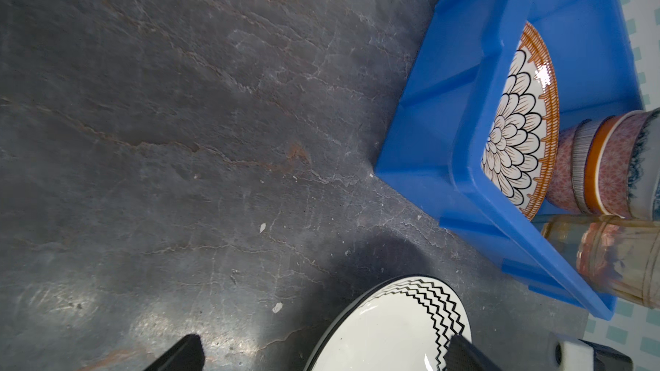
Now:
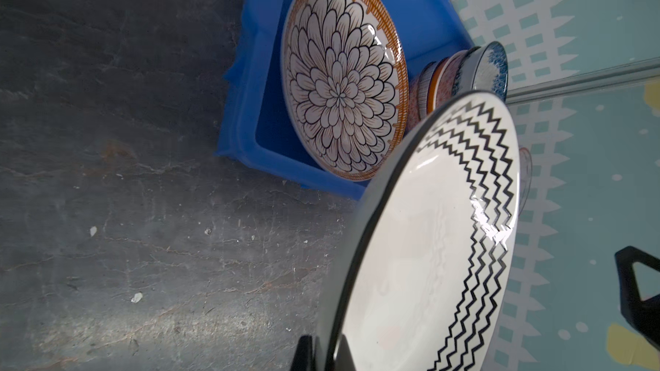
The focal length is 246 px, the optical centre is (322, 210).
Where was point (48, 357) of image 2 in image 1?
hidden
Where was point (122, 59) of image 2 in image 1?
[322, 72]
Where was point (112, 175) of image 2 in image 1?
[289, 176]
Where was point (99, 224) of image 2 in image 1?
[268, 222]
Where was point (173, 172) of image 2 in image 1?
[334, 184]
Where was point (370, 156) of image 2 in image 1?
hidden
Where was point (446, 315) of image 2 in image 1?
out of view
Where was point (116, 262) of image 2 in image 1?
[271, 264]
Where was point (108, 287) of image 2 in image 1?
[259, 289]
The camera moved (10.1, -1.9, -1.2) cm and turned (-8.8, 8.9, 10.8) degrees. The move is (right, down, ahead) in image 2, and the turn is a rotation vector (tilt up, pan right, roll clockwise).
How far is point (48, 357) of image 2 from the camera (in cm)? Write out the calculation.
In image 1: hidden, so can't triangulate
Estimated depth ≈ 17.5 cm
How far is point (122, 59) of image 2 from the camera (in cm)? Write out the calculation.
In image 1: (322, 72)
Lens distortion: small, but non-square pixels can throw off triangulation
Estimated depth ≈ 18.5 cm
